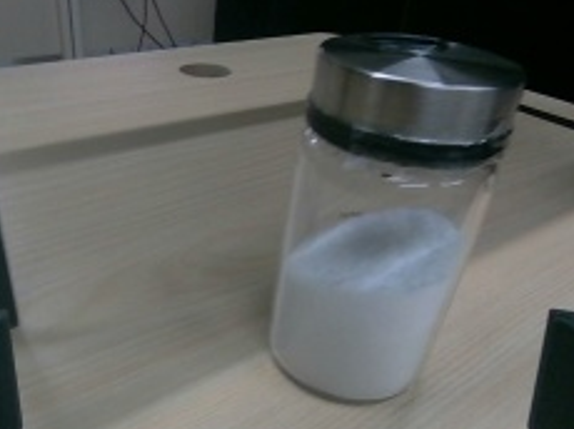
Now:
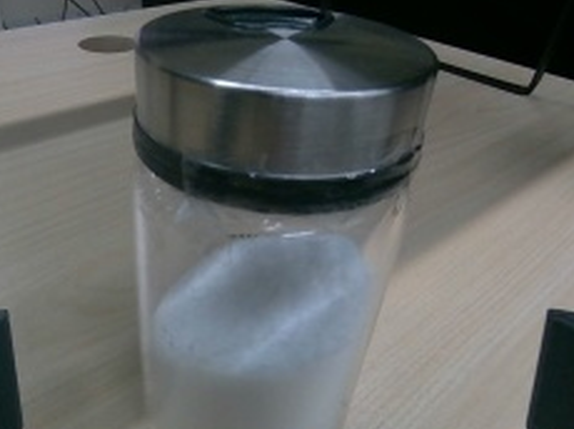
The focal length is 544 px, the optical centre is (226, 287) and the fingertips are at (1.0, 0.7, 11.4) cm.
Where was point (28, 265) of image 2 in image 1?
[159, 236]
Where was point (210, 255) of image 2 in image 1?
[354, 201]
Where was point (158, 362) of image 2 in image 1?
[297, 286]
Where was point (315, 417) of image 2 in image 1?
[413, 340]
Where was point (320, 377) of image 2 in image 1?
[422, 303]
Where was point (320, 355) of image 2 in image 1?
[425, 284]
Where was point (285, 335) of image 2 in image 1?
[398, 269]
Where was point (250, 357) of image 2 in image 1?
[373, 282]
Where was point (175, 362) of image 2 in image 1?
[314, 283]
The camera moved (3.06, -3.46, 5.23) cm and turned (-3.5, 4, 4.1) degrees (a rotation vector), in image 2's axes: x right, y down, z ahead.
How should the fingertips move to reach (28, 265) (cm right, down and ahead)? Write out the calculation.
Match in image 1: (159, 236)
Lens distortion: small
With the camera's turn undone = (159, 236) rotated by (3.5, -4, -4.1) degrees = (115, 208)
Shift in x = 115 - 28 = 87 px
Pixels from centre = 115 - 226 = -111 px
Depth = (focal length × move right - pixels from centre × move ahead) / shift = (544 × 3.06 - (-111) × 5.23) / 87 = (1664.64 - (-580.53)) / 87 = 2245.17 / 87 = 25.8 cm
Right of the camera = (x - centre x) × depth / focal length = (28 - 226) × 25.8 / 544 = -9.4 cm
Down from the camera = (y - centre y) × depth / focal length = (265 - 287) × 25.8 / 544 = -1.0 cm
Offset = (right, down, depth) - fingertips = (-9.4, -1.0, 25.8) - (1.0, 0.7, 11.4) = (-10.4, -1.7, 14.4) cm
Would closing now pinch that exact spot? no
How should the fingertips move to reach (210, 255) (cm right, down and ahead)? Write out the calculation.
Match in image 1: (354, 201)
Lens distortion: small
With the camera's turn undone = (354, 201) rotated by (3.5, -4, -4.1) degrees = (308, 160)
Shift in x = 308 - 210 = 98 px
Pixels from centre = 308 - 226 = 82 px
Depth = (focal length × move right - pixels from centre × move ahead) / shift = (544 × 3.06 - 82 × 5.23) / 98 = (1664.64 - 428.86) / 98 = 1235.78 / 98 = 12.6 cm
Right of the camera = (x - centre x) × depth / focal length = (210 - 226) × 12.6 / 544 = -0.4 cm
Down from the camera = (y - centre y) × depth / focal length = (255 - 287) × 12.6 / 544 = -0.7 cm
Offset = (right, down, depth) - fingertips = (-0.4, -0.7, 12.6) - (1.0, 0.7, 11.4) = (-1.4, -1.4, 1.2) cm
Would closing now pinch that exact spot? no
